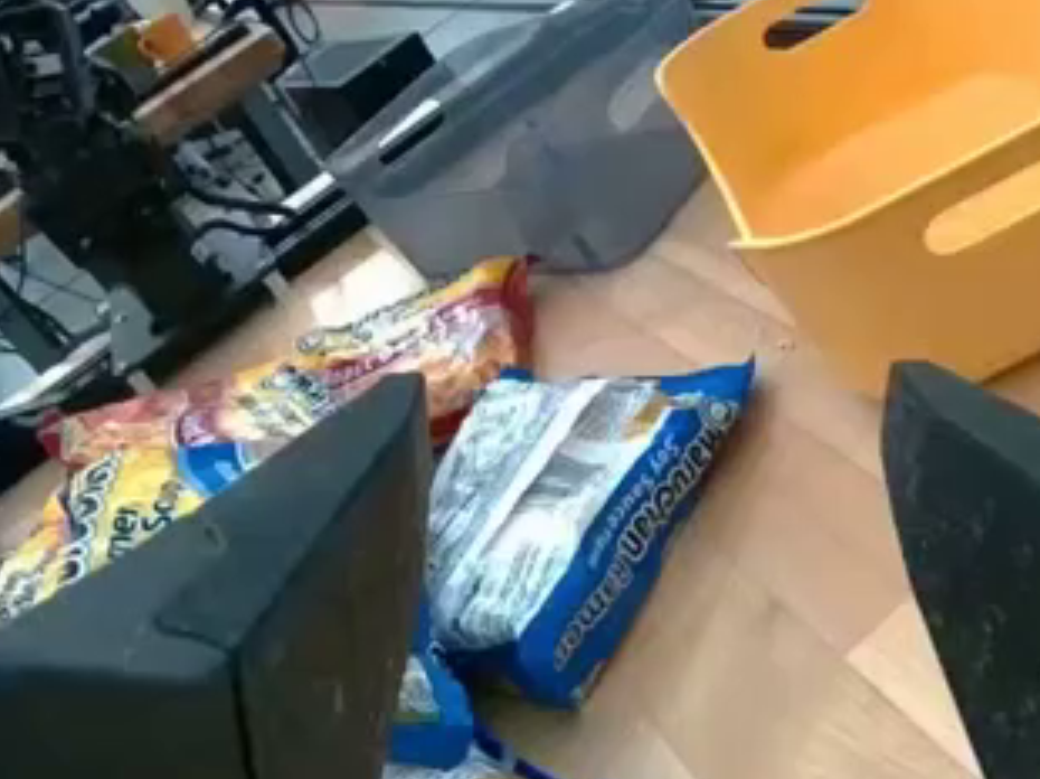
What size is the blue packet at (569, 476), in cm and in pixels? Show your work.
Physical size: about 10.0 cm
Edge pixels: (474, 662), (622, 376)
Size in pixels = sqrt((622 - 474)^2 + (662 - 376)^2) = 322 px
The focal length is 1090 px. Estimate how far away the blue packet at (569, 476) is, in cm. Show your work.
Depth = focal length * physical size / size in pixels = 1090 * 10.0 / 322 = 33.9 cm
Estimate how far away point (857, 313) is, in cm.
30.6
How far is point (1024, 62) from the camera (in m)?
0.424
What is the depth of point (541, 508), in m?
0.323
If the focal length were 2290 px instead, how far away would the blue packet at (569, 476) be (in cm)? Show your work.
Depth = focal length * physical size / size in pixels = 2290 * 10.0 / 322 = 71.1 cm
